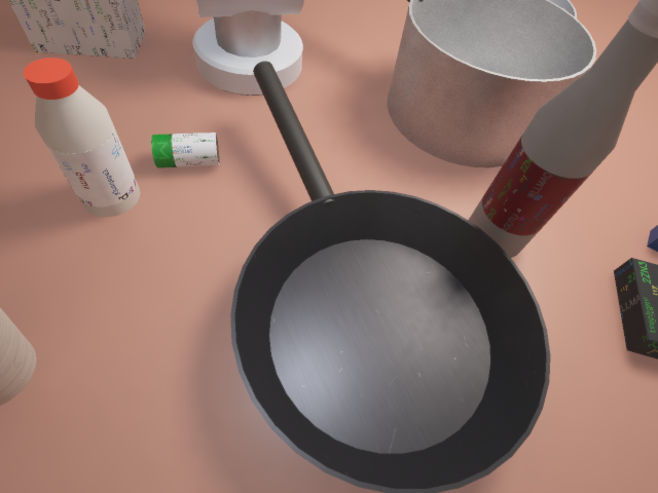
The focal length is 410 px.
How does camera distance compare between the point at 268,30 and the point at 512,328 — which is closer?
the point at 512,328

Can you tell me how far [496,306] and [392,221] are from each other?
0.118m

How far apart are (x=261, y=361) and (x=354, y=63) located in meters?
0.437

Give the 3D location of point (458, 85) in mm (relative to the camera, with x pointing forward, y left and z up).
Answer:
(399, -126, 158)

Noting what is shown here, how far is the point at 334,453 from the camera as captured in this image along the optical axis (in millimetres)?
268

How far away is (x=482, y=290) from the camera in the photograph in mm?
362

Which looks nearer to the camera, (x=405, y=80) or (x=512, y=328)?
(x=512, y=328)

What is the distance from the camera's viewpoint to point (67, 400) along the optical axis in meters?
0.291

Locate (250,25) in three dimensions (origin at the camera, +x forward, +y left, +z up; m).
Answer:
(0.454, 0.088, 0.247)

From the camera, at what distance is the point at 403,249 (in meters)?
0.391

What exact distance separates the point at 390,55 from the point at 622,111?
1.238ft

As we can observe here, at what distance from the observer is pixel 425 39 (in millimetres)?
399

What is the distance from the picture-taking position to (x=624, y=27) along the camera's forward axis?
0.246 meters

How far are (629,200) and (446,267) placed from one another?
26.0 centimetres

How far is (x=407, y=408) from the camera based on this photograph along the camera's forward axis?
12.17 inches

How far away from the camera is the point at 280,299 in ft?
1.142

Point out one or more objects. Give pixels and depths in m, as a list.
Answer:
- pan [386, 333]: 0.341 m
- pot [470, 97]: 0.401 m
- bottle [81, 139]: 0.308 m
- battery [185, 150]: 0.401 m

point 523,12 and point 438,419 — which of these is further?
point 523,12
